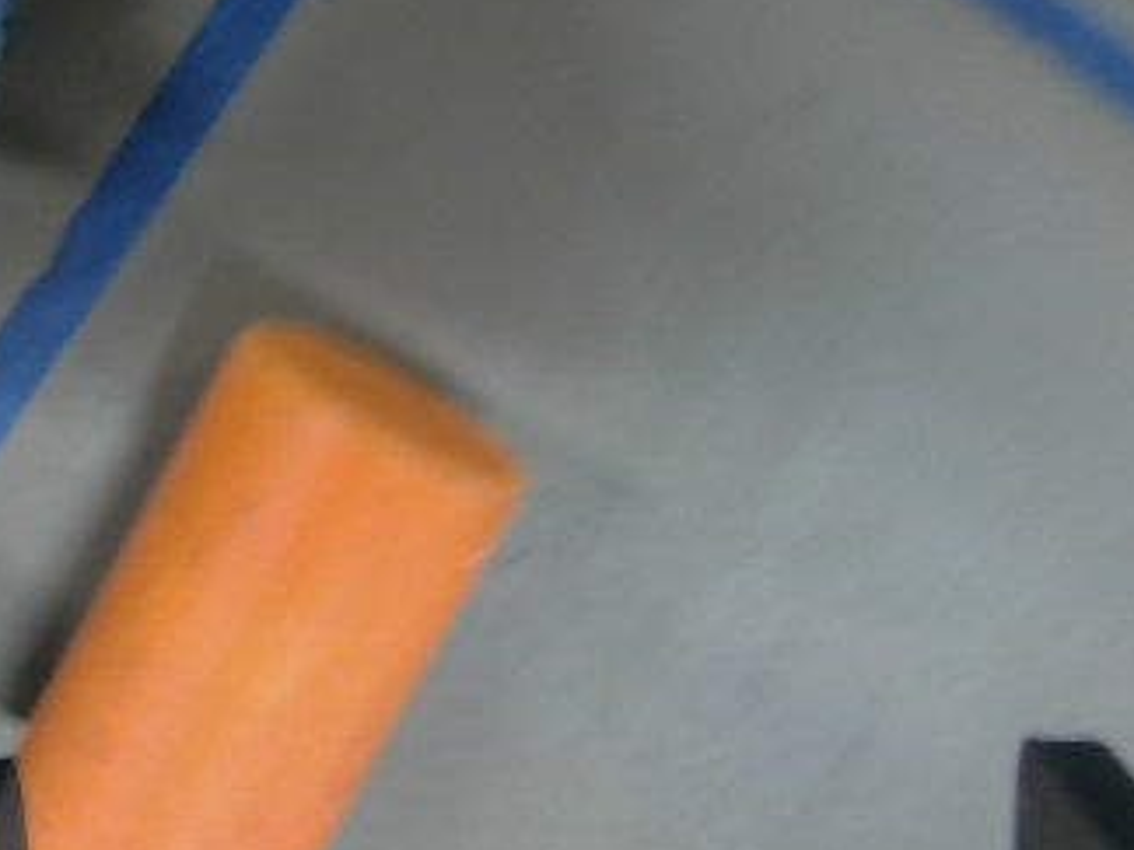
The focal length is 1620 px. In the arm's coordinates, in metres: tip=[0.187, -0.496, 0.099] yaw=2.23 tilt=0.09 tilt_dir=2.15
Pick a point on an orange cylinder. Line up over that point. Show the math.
Orange cylinder: at (327, 512)
Spot straight below the gripper: (436, 582)
Offset right in the picture ≈ -0.014 m
Offset up in the picture ≈ 0.011 m
Picture right, in the arm's axes = (cos(yaw), sin(yaw)) = (cos(2.23), sin(2.23)) = (-0.612, 0.790)
Picture up, in the arm's axes = (-sin(yaw), cos(yaw)) = (-0.790, -0.612)
Move = offset right × picture right + offset up × picture up = -0.014 × (-0.612, 0.790) + 0.011 × (-0.790, -0.612) = (0.000, -0.018) m
Goal = tip + move = (0.187, -0.496) + (0.000, -0.018) = (0.187, -0.514) m
Distance to move = √(0.000² + (-0.018)²) = 0.018 m
Lined up already (within 0.02 m)? 0.018 < 0.02, so yes
